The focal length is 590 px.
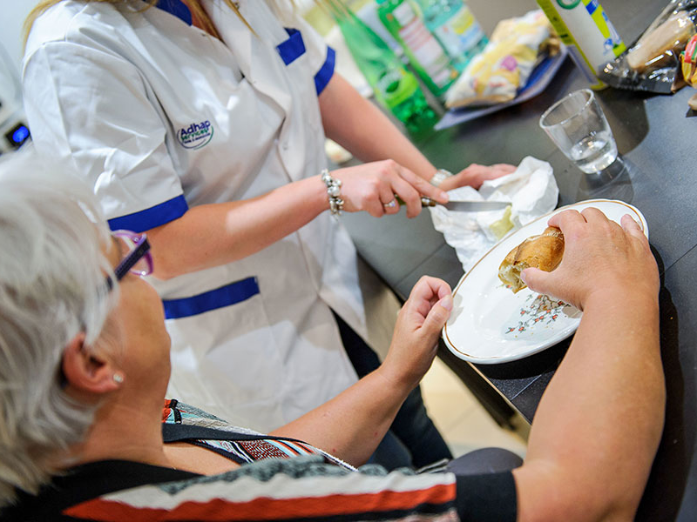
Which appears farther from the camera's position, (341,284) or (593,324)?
(341,284)

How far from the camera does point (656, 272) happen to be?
2.37ft

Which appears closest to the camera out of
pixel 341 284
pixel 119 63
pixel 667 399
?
pixel 667 399

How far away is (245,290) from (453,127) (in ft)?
2.56

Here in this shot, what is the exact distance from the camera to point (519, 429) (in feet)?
6.40

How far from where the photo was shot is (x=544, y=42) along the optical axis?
5.06 feet

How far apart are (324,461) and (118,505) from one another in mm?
251

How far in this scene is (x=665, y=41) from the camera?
3.63 feet

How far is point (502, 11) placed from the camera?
72.7 inches

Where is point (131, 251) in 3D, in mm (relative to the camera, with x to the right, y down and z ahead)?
(-256, -11, 699)

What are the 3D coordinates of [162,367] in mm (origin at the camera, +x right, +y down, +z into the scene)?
(-221, 127, 704)

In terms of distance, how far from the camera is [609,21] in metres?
1.26

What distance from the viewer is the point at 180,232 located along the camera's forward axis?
1.07m

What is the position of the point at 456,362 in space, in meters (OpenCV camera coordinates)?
(0.21, 0.20, 1.14)

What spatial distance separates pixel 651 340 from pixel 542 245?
0.25 m

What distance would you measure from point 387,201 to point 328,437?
0.44 meters

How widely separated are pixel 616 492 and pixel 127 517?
48 centimetres

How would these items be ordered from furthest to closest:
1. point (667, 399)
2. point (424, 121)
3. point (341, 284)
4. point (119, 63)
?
point (424, 121)
point (341, 284)
point (119, 63)
point (667, 399)

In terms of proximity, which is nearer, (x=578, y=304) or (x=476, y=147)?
(x=578, y=304)

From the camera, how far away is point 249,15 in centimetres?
123

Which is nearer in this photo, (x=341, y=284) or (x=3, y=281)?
(x=3, y=281)

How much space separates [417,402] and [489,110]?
2.55ft

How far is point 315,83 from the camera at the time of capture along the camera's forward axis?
1.40 m
